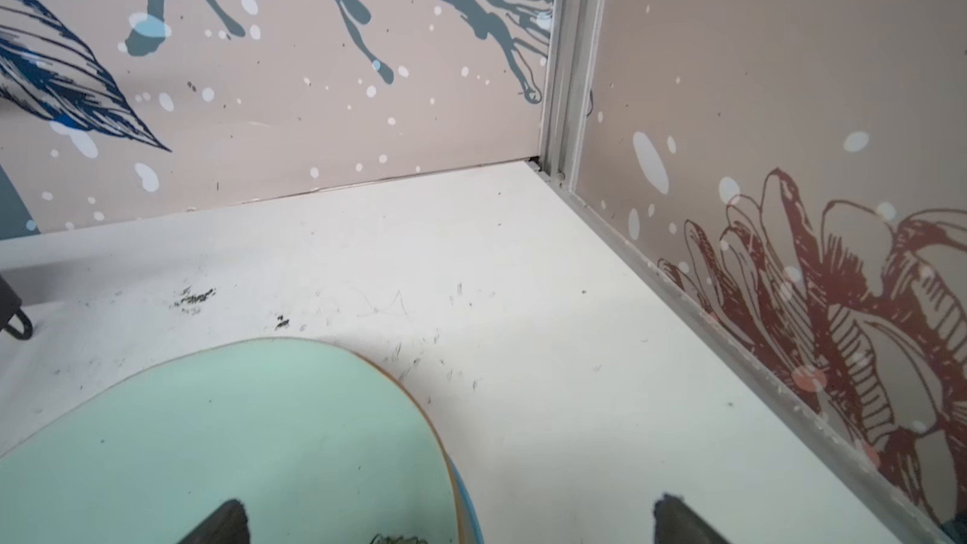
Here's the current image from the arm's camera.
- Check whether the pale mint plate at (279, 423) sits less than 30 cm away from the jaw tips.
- yep
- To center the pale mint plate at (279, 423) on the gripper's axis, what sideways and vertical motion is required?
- left 8.3 cm / down 6.0 cm
